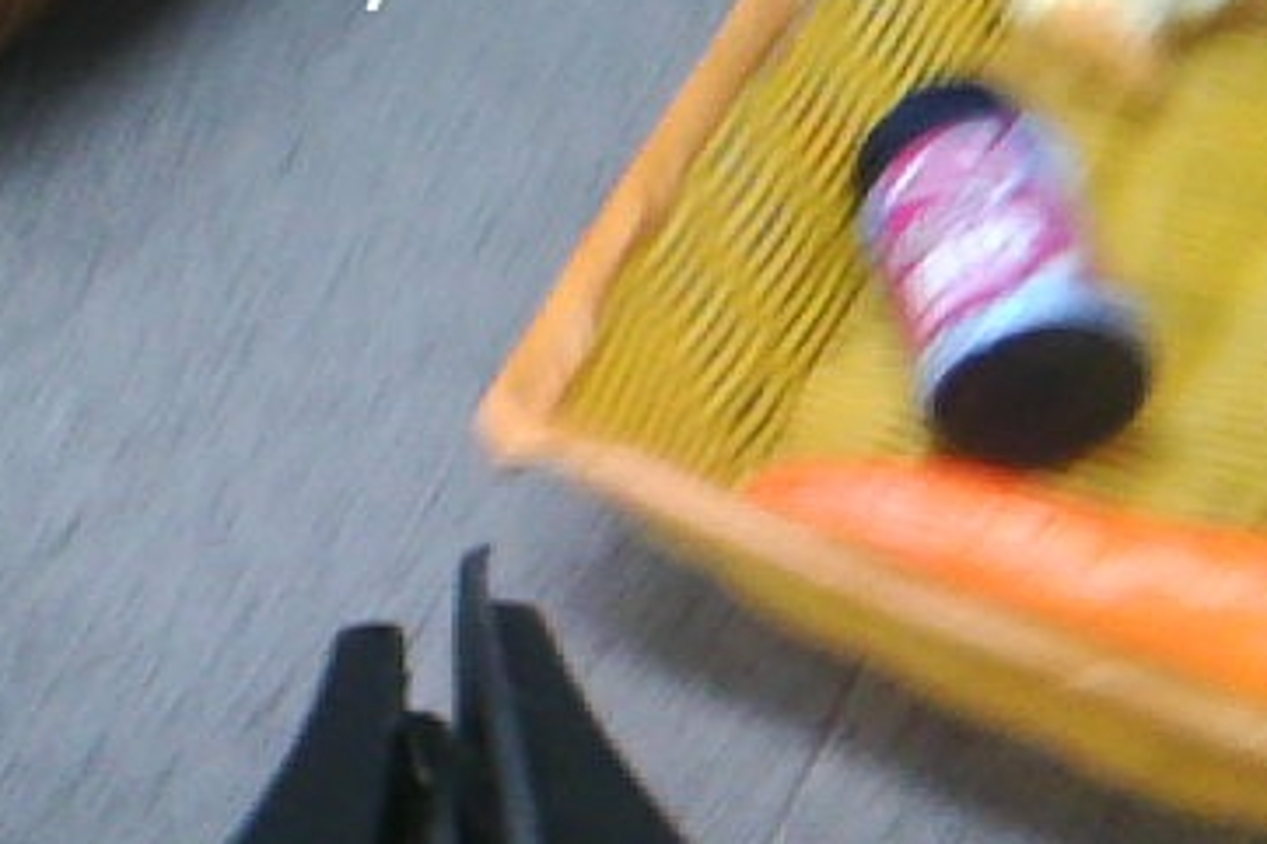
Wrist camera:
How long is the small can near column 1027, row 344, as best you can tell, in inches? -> 3.5
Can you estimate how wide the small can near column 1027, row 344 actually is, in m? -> 0.040
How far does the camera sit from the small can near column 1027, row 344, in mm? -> 349
